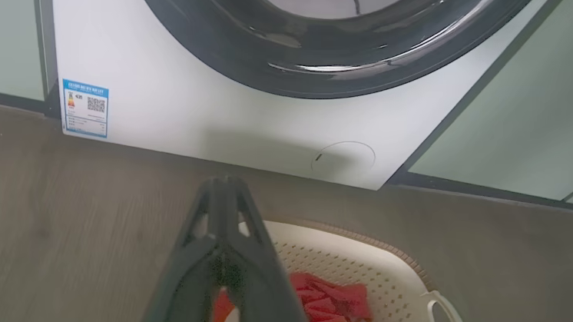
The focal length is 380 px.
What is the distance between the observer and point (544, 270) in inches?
33.79

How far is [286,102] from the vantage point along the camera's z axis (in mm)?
578

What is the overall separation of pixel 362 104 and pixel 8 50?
1.706 ft

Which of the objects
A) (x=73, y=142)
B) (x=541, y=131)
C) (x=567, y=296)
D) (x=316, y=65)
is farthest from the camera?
(x=567, y=296)

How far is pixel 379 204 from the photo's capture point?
2.627ft

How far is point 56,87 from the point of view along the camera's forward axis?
1.714 feet

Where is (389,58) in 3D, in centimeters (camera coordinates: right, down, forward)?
(12.8, -13.0, 48.8)

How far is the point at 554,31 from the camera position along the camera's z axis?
555 millimetres

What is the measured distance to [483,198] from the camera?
0.945m

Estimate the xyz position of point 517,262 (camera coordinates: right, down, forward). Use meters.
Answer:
(0.469, 0.207, 0.845)

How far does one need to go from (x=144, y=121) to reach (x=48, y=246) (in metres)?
0.232

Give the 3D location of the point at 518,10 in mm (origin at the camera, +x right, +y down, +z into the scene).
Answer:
(261, -171, 451)

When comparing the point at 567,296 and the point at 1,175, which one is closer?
the point at 1,175

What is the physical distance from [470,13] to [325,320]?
1.321ft

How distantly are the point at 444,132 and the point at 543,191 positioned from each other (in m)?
0.351

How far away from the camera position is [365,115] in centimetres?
61.7

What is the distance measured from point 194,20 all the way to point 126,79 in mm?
160

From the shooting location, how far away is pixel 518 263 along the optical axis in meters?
0.842

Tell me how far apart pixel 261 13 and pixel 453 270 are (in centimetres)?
60.2

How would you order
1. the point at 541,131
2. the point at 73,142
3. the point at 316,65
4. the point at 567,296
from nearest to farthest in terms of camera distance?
the point at 316,65, the point at 73,142, the point at 541,131, the point at 567,296

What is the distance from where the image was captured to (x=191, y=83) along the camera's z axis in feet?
1.744

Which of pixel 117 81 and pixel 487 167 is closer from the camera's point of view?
pixel 117 81

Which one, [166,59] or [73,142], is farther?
[73,142]
